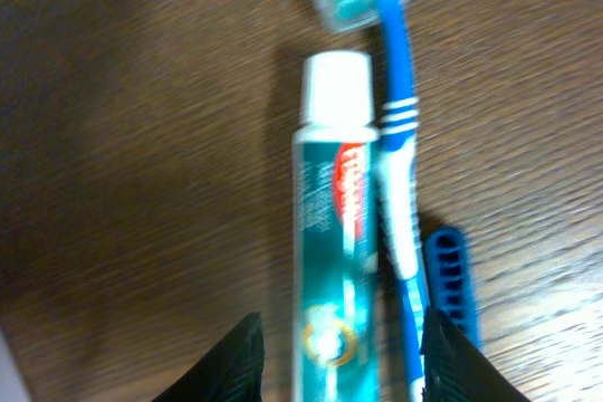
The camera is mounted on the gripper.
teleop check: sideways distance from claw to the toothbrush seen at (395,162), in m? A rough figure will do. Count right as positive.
0.02
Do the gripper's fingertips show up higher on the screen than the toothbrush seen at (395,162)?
no
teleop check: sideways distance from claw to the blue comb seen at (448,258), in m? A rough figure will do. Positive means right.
0.04
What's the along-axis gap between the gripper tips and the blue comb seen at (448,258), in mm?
19
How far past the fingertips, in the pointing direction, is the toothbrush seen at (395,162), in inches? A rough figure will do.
1
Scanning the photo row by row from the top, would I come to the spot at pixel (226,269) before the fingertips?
yes
